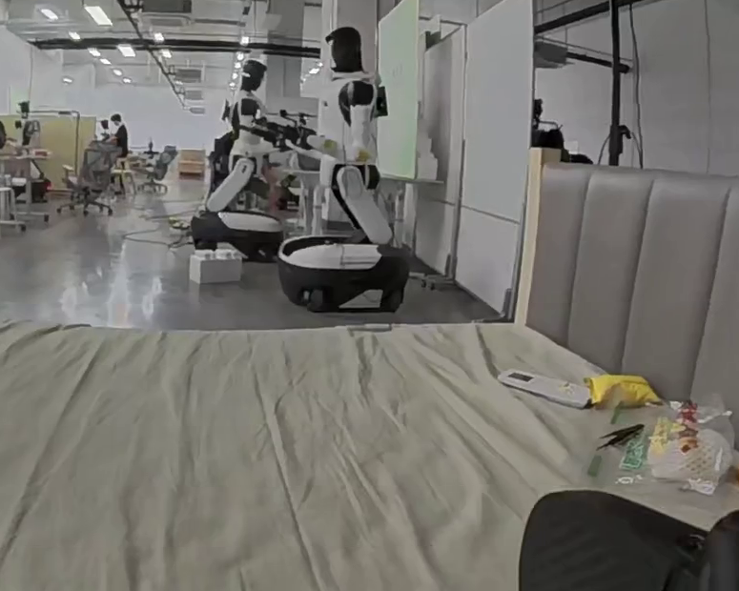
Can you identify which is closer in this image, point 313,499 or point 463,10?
point 313,499

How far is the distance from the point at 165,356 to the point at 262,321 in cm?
193.7

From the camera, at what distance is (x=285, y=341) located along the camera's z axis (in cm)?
97.6

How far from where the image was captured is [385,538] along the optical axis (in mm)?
479

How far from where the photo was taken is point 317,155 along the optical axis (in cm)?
281.6

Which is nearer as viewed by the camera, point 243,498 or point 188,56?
point 243,498

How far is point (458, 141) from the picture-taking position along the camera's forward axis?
11.932 feet

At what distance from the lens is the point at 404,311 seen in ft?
10.18

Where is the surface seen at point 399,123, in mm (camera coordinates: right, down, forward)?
(256, -1263, 3929)

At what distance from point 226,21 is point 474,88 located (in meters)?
5.21

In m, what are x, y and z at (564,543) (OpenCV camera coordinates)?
(0.038, 0.045, 0.093)

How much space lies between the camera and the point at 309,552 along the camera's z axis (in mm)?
445

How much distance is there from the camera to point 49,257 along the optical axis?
3670 mm

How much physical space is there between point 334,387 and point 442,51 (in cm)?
366.8

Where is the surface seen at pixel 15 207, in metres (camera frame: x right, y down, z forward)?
(-3.755, -0.916, 4.870)

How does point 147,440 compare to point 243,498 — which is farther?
point 147,440

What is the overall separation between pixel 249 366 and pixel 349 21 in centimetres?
589.3

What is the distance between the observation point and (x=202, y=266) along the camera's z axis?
3.27 metres

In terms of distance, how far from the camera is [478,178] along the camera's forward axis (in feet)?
10.92

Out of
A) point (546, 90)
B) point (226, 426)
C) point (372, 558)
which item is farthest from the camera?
point (546, 90)

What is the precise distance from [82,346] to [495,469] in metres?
0.67

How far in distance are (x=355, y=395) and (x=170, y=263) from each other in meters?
3.41

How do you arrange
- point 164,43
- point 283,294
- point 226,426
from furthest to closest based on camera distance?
point 164,43
point 283,294
point 226,426
